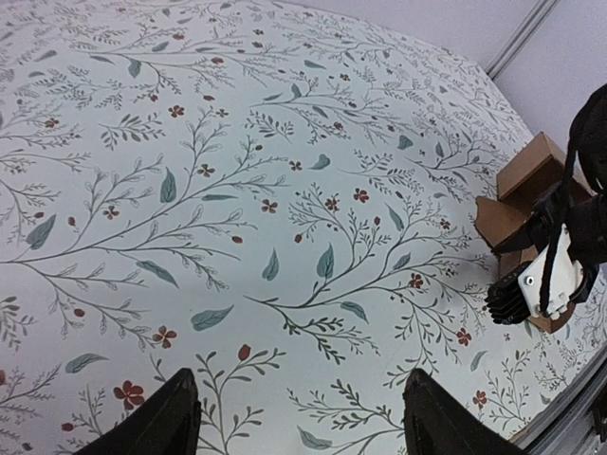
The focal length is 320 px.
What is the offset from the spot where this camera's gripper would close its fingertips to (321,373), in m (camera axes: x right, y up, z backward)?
(0.014, -0.054, -0.119)

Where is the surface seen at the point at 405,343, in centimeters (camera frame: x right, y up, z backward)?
(8.5, -9.9, -24.2)

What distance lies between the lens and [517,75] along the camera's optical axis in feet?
2.135

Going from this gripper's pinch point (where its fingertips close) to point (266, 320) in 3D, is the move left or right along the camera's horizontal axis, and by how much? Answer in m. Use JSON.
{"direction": "left", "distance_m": 0.024}

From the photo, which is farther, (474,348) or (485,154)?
(485,154)

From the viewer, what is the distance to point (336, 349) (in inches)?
8.79

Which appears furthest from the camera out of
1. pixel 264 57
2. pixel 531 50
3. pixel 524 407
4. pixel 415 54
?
pixel 531 50

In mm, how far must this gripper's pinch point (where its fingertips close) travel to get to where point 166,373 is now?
129

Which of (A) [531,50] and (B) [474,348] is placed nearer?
(B) [474,348]

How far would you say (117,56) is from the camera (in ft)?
0.987

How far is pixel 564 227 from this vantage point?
209 mm

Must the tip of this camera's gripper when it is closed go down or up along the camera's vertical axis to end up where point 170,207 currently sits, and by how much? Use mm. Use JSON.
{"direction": "up", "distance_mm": 64}

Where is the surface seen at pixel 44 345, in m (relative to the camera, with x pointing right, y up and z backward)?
(-0.170, -0.081, -0.156)

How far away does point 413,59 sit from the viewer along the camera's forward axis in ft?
1.734

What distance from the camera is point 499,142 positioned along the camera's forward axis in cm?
48.4

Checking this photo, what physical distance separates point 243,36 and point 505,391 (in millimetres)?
527

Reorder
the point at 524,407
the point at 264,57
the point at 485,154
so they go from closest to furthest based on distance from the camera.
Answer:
1. the point at 524,407
2. the point at 264,57
3. the point at 485,154

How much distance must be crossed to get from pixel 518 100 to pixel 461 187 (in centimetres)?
53.0

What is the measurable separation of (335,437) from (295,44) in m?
0.466

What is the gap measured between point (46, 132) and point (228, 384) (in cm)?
27.0

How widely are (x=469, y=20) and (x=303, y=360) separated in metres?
0.771

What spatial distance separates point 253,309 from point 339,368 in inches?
2.96

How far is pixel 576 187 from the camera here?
31.5 cm

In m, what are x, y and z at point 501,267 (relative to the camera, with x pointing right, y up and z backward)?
(0.230, -0.052, -0.321)

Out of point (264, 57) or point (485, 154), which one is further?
point (485, 154)

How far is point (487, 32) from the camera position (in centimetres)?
60.5

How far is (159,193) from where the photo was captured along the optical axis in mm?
239
